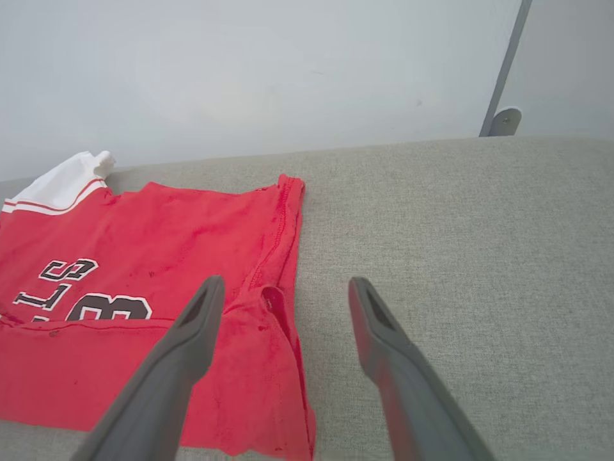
The surface at (466, 193) appears at a camera distance of 0.307 m.
The distance from the camera to the surface at (400, 175) minus the distance to the surface at (495, 339) comes out to 0.114 m.
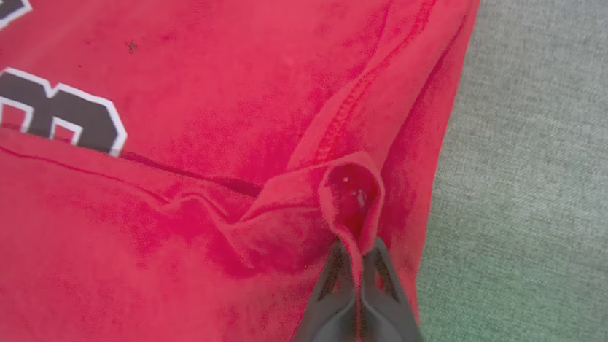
The surface at (125, 189) appears at a camera distance of 0.139 m.
